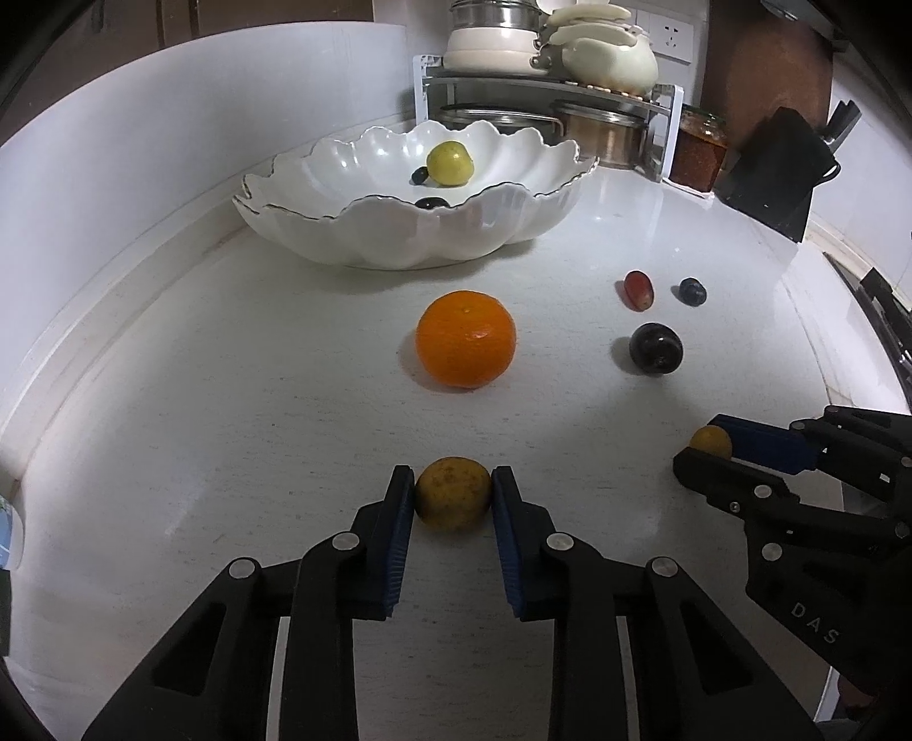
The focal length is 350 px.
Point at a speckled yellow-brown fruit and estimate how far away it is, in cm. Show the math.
Pixel: (453, 502)
Endpoints: (453, 456), (453, 533)
Size in the image = 533 - 456 = 77 px
Real size ≈ 2.5 cm
Depth = focal length × real size / size in the image = 350 × 2.5 / 77 = 11.4 cm
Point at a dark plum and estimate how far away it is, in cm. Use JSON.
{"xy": [655, 348], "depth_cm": 15.0}
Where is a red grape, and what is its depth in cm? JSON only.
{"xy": [636, 289], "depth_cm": 19.3}
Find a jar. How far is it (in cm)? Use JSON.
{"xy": [697, 149], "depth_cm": 33.5}
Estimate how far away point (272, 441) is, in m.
0.145
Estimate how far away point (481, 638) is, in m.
0.095
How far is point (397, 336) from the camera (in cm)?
18.6
